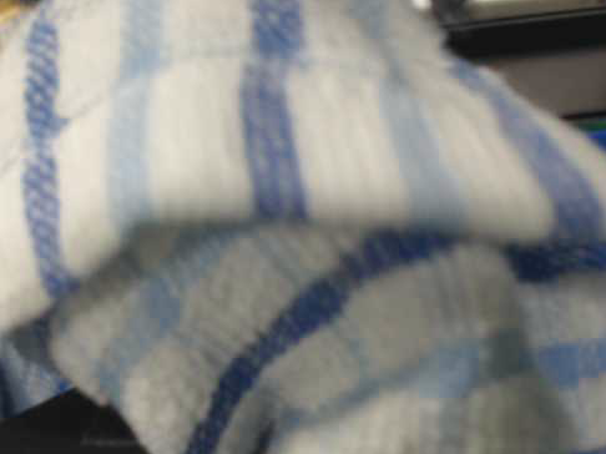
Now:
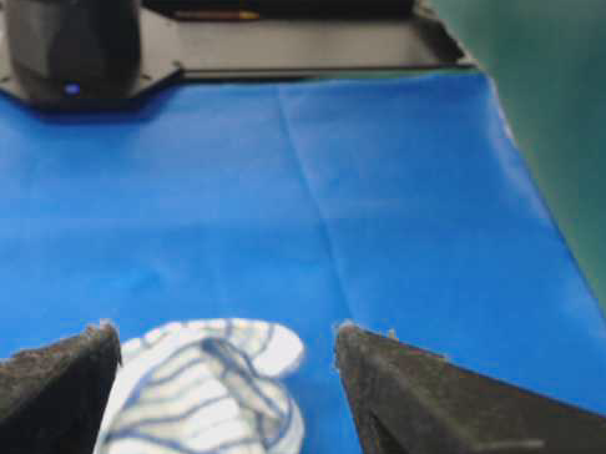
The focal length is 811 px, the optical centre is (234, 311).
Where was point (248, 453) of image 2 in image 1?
out of view
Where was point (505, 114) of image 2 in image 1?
out of view
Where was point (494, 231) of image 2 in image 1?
out of view
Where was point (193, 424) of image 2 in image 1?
out of view
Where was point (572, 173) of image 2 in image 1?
out of view
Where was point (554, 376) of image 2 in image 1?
out of view
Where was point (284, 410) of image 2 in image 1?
out of view
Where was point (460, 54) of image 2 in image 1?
out of view
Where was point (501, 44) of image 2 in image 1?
out of view
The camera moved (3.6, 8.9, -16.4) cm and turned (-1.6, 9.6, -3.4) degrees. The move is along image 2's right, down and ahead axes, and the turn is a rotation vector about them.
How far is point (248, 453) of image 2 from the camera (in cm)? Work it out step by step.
Match in image 1: out of view, so can't triangulate
Depth by eye ≈ 44.4 cm
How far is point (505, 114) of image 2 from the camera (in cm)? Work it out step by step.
Match in image 1: out of view, so can't triangulate
Depth by eye ≈ 79.1 cm
